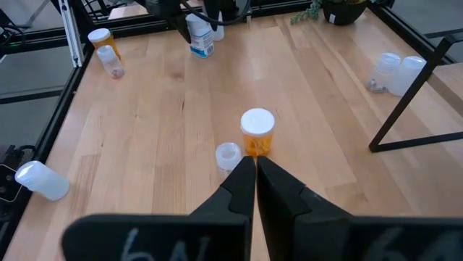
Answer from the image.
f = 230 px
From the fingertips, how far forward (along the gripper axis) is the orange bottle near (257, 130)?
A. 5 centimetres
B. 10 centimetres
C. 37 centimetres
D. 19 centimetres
D. 19 centimetres
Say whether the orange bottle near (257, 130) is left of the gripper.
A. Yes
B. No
B. No
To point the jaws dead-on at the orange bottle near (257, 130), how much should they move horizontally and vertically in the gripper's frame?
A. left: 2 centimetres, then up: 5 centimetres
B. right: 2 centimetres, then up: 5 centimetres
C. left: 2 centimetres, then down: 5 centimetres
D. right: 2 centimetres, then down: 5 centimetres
D. right: 2 centimetres, then down: 5 centimetres
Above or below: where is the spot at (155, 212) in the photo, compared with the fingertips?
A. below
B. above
A. below
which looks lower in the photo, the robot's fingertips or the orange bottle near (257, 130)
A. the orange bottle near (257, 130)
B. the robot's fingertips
B. the robot's fingertips
